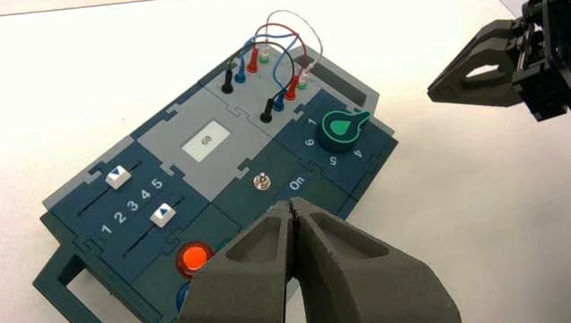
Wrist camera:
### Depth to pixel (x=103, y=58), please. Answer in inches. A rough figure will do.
Pixel (x=103, y=58) appears at a camera distance of 19 inches.

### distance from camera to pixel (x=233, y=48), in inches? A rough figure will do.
Pixel (x=233, y=48) is at a depth of 22 inches.

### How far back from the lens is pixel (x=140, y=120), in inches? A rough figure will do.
The camera is separated from pixel (x=140, y=120) by 18 inches.

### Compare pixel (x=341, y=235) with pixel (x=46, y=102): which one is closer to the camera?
Comparing how far pixel (x=341, y=235) and pixel (x=46, y=102) are from the camera, the nearer is pixel (x=341, y=235).

